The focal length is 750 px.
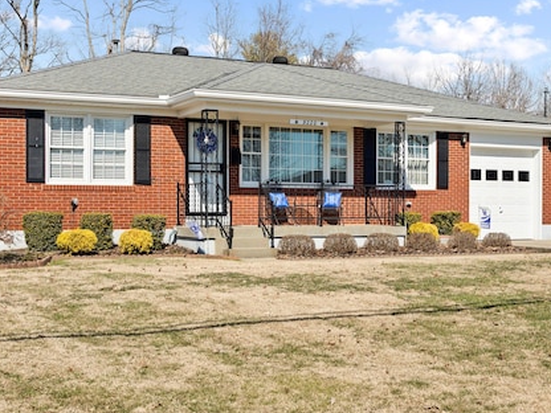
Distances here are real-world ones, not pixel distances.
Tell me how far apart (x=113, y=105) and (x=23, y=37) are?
23.7m

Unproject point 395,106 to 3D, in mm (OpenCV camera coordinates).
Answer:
(2729, -2277, 16936)

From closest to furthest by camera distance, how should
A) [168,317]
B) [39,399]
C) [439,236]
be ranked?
[39,399], [168,317], [439,236]

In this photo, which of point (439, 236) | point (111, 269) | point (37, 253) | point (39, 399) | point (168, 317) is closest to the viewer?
point (39, 399)

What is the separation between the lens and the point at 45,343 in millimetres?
7002

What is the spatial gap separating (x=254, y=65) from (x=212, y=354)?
1541cm

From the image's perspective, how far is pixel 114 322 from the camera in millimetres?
8045

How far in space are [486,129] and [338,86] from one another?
15.8 feet

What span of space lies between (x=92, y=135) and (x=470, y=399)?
1274 cm

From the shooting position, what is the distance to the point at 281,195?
17.1 metres

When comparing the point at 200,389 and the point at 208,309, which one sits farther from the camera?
the point at 208,309

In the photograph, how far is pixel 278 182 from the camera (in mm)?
17713

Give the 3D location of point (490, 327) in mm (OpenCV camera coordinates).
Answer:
(2250, 1267, 7802)

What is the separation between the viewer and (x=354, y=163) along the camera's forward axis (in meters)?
18.4

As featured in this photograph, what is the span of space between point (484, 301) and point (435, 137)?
10.8m

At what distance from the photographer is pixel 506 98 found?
49.2 m

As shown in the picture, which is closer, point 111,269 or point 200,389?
point 200,389

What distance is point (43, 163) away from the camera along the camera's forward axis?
16.1 metres

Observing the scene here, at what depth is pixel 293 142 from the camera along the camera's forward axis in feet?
58.7

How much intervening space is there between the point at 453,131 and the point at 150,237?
8.91 metres

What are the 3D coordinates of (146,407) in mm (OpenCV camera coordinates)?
(-873, 1360, 5206)

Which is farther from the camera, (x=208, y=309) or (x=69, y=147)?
(x=69, y=147)

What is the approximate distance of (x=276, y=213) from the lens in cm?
1763
